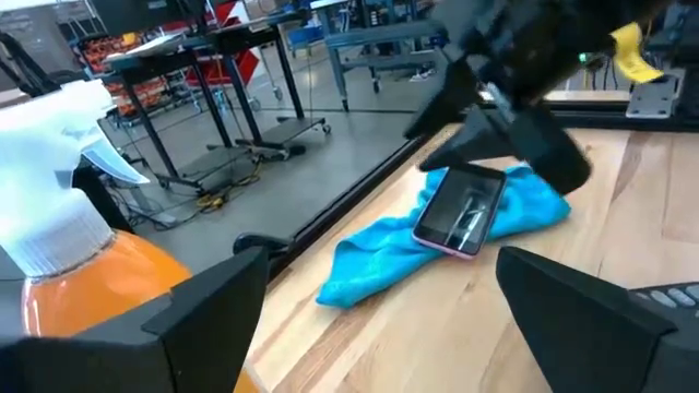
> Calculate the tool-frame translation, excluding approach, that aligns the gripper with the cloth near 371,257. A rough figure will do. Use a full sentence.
The gripper should go 1 cm to the right and 14 cm down.
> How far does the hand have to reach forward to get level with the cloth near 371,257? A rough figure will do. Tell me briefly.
About 26 cm along the axis.
